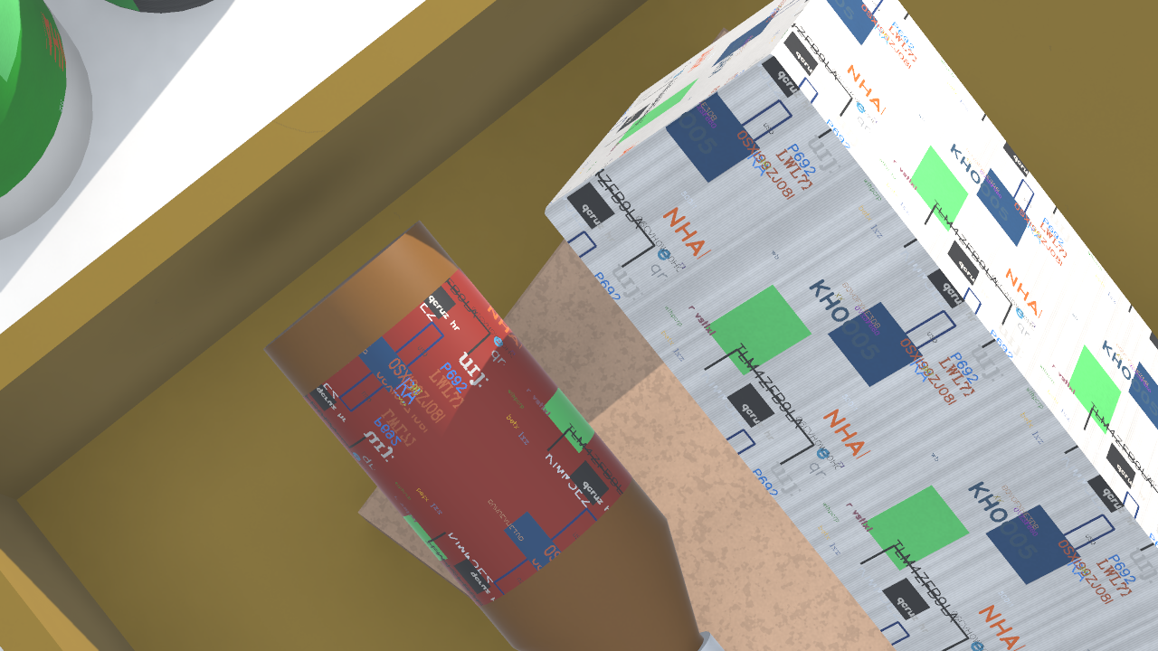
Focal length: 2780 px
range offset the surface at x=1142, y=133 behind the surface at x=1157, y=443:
13.6 centimetres
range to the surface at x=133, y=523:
74.6 centimetres
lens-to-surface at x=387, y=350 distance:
65.5 centimetres
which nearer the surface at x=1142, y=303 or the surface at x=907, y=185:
the surface at x=907, y=185
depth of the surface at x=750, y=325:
60.9 centimetres
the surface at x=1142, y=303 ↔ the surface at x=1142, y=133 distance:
4.7 centimetres
